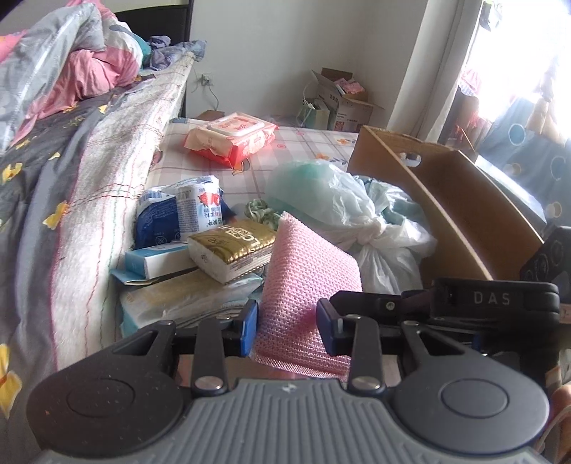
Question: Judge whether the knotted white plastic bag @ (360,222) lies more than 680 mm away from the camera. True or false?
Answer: False

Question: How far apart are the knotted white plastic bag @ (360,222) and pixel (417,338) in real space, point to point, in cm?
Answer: 20.4 cm

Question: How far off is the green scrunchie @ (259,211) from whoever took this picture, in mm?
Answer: 292 mm

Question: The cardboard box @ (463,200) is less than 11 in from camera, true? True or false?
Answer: False

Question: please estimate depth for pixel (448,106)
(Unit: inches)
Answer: 55.9 in

